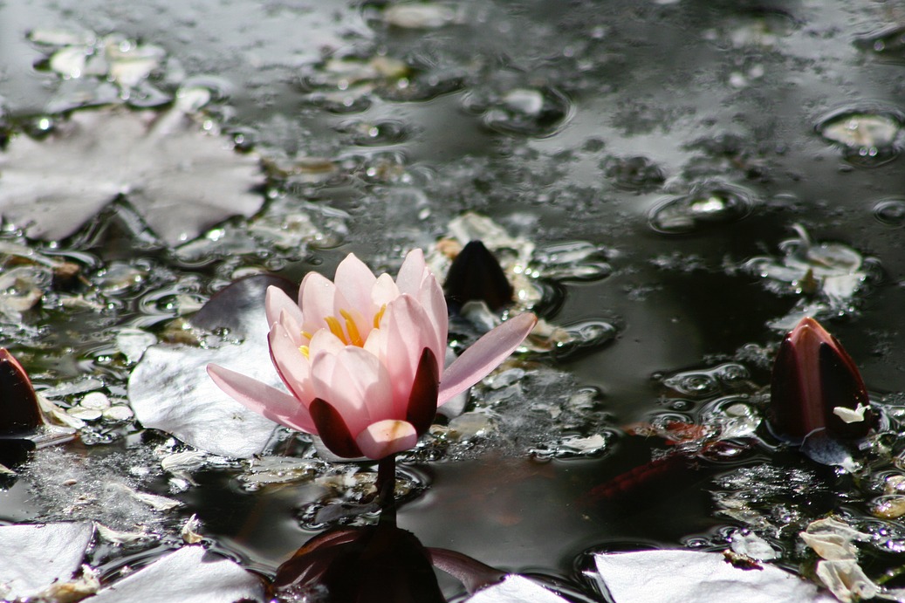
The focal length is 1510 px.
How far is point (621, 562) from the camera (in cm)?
48.6
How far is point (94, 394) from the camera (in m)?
0.564
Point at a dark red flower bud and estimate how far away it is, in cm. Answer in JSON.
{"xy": [817, 389], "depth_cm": 53.1}
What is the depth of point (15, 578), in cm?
47.5
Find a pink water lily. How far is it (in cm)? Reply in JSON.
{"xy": [367, 358], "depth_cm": 46.8}
